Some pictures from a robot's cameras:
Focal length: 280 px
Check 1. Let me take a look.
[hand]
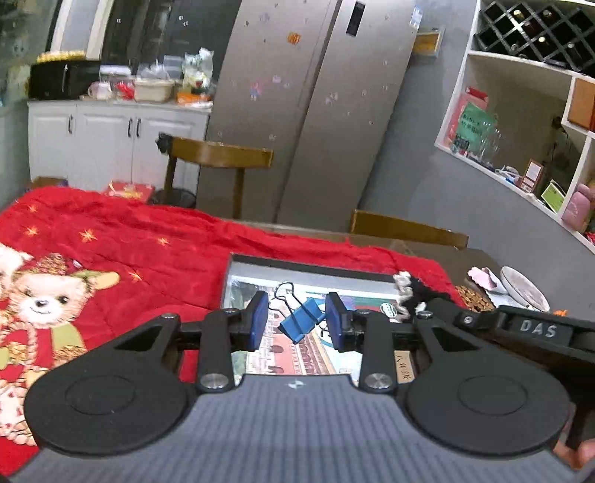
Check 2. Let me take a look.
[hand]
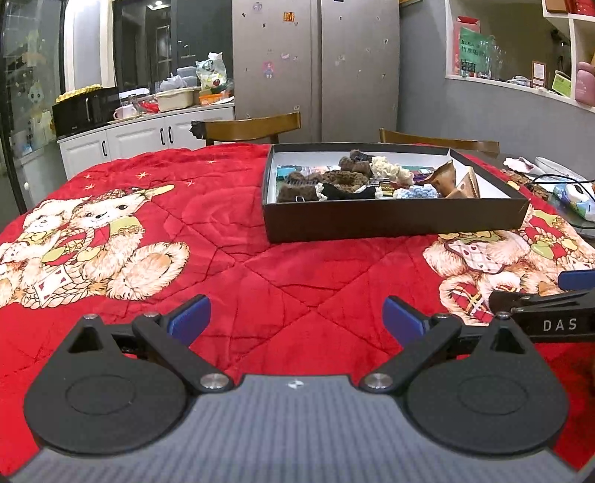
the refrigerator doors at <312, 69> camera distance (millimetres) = 1259
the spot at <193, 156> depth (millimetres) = 504
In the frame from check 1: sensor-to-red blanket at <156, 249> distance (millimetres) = 396
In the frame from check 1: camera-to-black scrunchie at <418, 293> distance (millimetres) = 180
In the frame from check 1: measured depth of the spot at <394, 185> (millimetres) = 1447
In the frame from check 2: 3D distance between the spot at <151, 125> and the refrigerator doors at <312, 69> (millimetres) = 1078
